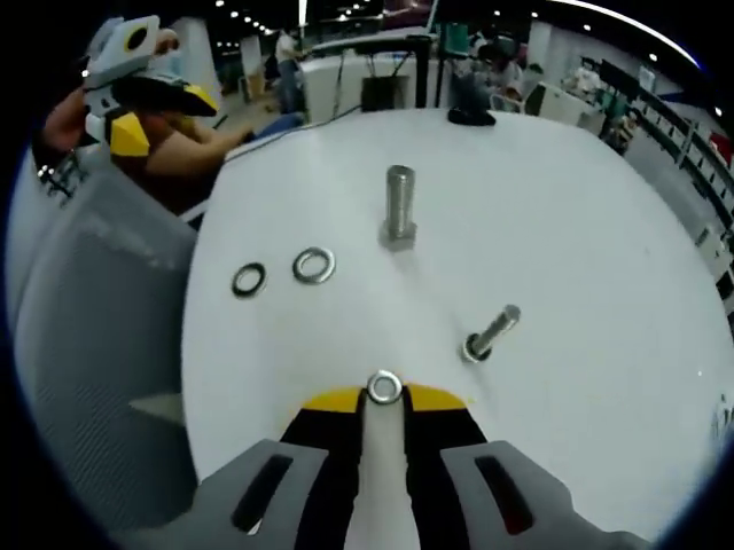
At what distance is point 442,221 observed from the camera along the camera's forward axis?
216mm

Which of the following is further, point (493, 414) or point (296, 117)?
point (296, 117)

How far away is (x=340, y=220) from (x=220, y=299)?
13.1 cm

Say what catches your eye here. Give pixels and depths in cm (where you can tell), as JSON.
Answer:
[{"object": "thin small bolt", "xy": [492, 332], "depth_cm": 11.3}, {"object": "small steel ring washer", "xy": [384, 389]}]

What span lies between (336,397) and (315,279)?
0.11 metres

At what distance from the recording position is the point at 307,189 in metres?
0.26

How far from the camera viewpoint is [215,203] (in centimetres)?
26.4

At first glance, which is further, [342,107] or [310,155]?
[342,107]

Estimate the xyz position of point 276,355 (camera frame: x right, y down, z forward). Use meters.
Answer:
(-0.068, 0.052, 0.152)

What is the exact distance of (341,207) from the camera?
0.766 ft

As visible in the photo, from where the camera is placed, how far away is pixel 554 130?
0.43 m

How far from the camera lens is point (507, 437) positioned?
0.11 meters

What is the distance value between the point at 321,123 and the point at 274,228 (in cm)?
29.0

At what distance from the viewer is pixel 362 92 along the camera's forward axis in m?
1.46

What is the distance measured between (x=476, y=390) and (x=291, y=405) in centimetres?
11.7

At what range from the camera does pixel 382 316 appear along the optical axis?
0.545 feet

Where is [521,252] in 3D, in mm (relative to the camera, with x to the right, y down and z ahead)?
(133, -25, 193)

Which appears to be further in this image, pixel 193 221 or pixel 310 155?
pixel 193 221
